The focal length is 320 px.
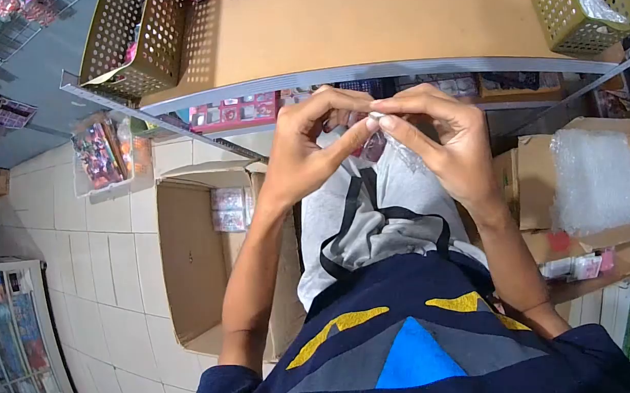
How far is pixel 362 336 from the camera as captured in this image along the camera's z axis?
300 millimetres

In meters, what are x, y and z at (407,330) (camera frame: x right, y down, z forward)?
(0.090, 0.137, 0.288)

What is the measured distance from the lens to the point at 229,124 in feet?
2.088

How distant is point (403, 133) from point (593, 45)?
14.88 inches

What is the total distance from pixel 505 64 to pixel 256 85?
1.242 ft

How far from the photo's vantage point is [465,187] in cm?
24.2

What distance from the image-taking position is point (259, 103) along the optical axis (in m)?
0.632

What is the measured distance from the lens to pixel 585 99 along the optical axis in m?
0.867

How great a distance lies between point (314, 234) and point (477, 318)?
0.369 meters

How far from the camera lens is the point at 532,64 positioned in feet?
1.199

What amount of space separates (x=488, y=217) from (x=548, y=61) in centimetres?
32.3

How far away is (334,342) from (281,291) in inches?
17.87

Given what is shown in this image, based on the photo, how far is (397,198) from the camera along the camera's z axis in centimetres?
60.8

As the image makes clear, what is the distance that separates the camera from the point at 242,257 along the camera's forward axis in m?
0.339

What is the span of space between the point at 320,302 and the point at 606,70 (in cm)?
65.2

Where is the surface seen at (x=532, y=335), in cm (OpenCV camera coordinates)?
(20.5, 14.1, 23.0)

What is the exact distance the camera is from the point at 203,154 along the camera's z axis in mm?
1305

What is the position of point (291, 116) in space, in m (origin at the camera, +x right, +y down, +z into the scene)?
(-0.020, -0.065, 0.252)
